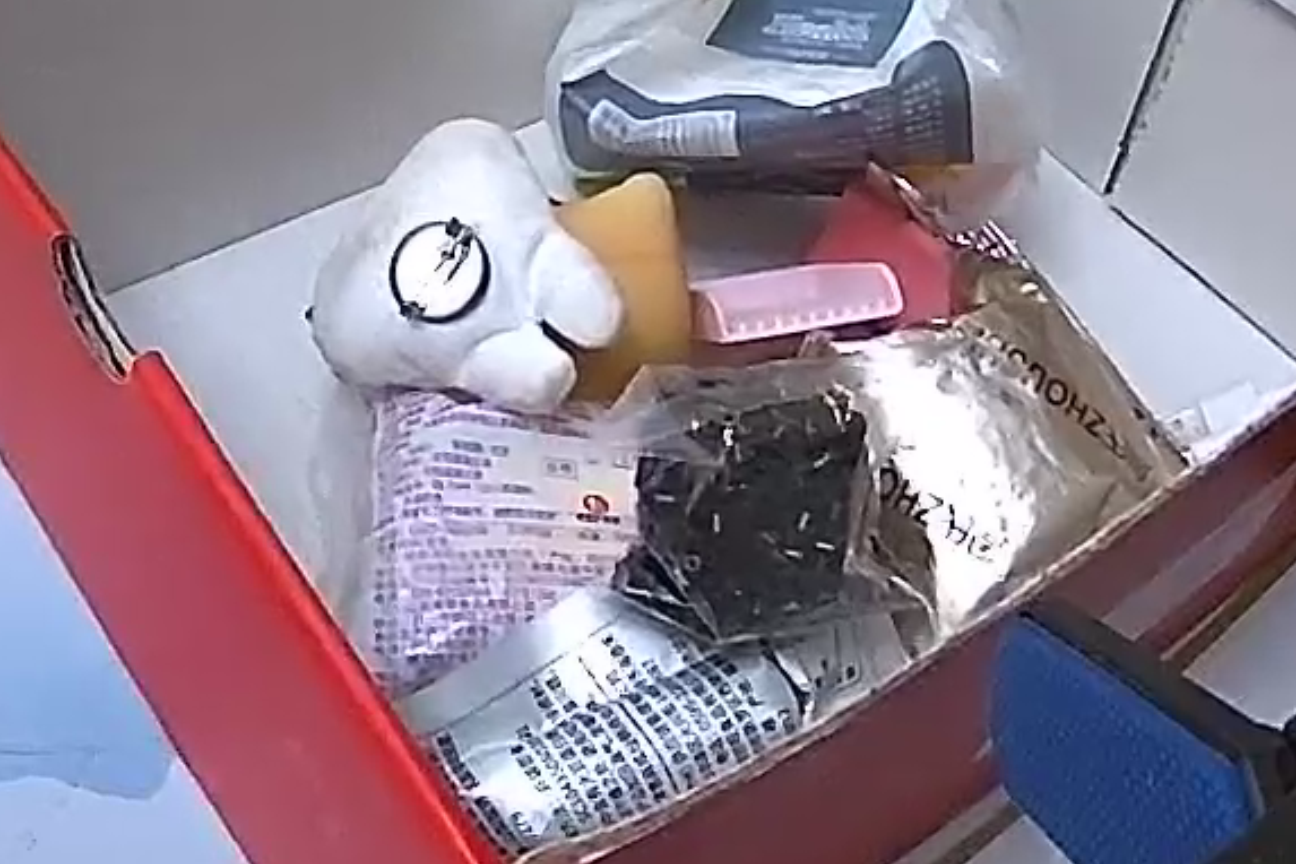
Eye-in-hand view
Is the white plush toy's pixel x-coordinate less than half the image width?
yes

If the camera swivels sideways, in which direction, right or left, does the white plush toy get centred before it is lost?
left

